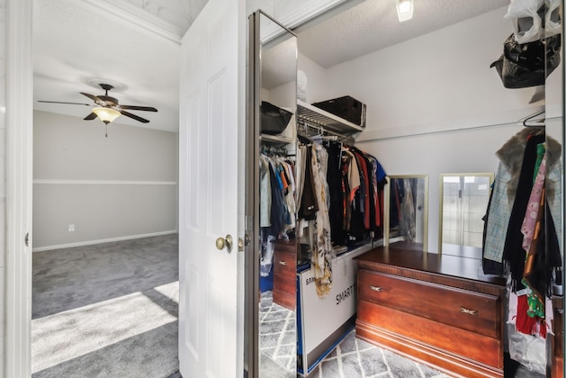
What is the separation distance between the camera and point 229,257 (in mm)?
1048

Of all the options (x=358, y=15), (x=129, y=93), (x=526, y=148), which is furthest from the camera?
(x=129, y=93)

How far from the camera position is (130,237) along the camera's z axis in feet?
18.1

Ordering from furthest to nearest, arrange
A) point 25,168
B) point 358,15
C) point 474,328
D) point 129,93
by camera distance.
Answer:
point 129,93 → point 358,15 → point 474,328 → point 25,168

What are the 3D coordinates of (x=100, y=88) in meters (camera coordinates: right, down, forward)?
(-2.57, -1.41, 3.42)

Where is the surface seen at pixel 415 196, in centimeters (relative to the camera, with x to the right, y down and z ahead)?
(121, 7, 224)

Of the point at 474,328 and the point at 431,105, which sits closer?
the point at 474,328

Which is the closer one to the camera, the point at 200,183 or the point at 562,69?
the point at 562,69

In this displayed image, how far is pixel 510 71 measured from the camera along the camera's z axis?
4.21 ft

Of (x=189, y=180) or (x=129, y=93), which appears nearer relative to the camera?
(x=189, y=180)

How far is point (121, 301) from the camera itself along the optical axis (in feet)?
8.29

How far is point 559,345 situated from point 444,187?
1.48m

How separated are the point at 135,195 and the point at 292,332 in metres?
5.47

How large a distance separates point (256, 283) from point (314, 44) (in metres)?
2.19

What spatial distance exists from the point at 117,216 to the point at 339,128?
5.25m

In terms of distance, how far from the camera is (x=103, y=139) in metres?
5.10

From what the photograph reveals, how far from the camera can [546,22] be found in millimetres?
625

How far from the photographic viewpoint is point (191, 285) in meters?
1.40

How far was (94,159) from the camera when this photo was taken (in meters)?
5.00

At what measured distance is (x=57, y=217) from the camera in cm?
459

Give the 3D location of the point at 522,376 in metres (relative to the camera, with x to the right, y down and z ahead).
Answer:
(1.52, 1.20, 1.56)

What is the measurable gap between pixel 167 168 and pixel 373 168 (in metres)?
5.39

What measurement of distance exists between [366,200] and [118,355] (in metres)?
2.22
